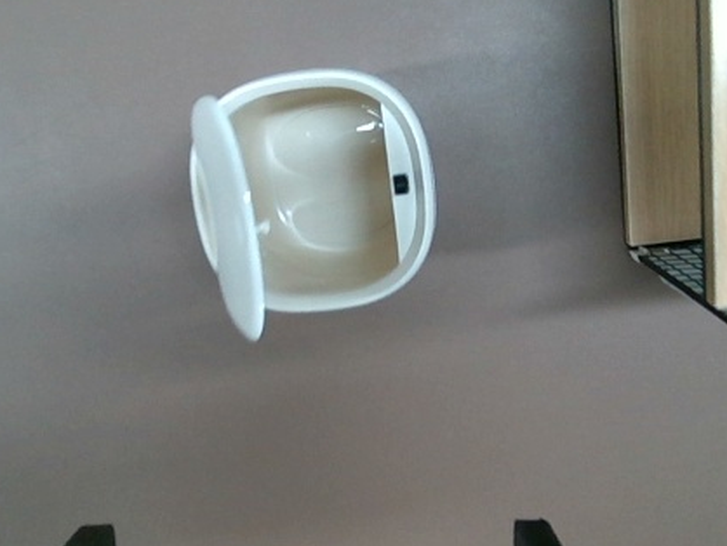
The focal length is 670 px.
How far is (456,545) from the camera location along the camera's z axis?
0.564 metres

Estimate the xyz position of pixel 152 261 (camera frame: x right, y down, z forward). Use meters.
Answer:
(-0.166, -0.009, 0.527)

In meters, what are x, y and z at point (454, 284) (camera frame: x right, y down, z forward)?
(0.069, 0.009, 0.510)

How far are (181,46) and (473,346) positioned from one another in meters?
0.312

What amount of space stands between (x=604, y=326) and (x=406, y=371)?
156 mm

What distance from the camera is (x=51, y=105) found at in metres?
0.504

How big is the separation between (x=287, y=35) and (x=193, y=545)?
1.428ft

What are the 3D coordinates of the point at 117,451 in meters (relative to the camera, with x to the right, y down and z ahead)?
(-0.212, 0.154, 0.572)

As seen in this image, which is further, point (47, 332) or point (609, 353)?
point (47, 332)

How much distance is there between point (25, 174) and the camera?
519 millimetres

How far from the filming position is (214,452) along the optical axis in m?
0.563

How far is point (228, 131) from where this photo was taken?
32.8cm

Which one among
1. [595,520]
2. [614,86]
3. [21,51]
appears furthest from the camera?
[595,520]

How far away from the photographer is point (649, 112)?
1.477 ft

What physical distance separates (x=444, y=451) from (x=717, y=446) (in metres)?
0.214

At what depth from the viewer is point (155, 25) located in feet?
1.586

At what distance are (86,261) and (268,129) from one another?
7.26 inches

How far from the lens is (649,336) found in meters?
0.506

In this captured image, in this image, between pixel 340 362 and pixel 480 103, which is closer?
pixel 480 103

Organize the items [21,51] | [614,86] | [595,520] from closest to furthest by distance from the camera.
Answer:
[614,86] → [21,51] → [595,520]

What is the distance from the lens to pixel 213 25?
48.0 centimetres

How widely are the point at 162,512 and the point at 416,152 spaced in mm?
410
